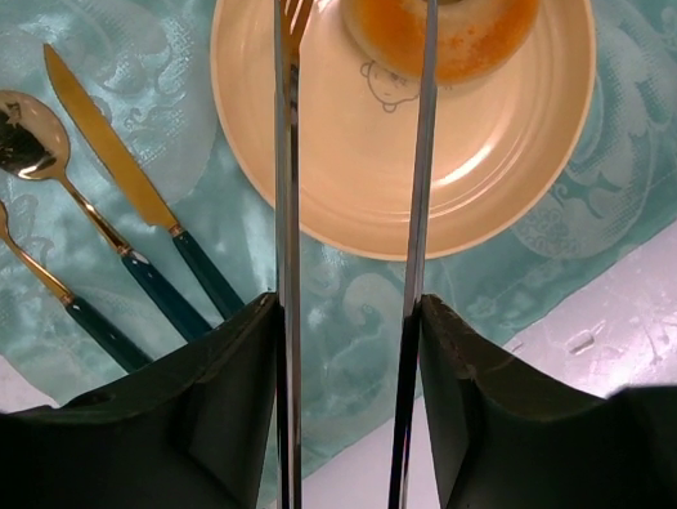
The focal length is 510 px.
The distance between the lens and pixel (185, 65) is 27 cm.
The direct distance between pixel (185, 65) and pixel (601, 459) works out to 28 cm.
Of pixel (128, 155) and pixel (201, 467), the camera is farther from pixel (128, 155).
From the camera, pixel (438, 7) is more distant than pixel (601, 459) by 21 cm.
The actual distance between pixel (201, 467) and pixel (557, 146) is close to 26 cm.
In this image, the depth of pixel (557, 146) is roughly 27 cm.
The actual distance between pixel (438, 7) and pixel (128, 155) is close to 18 cm.
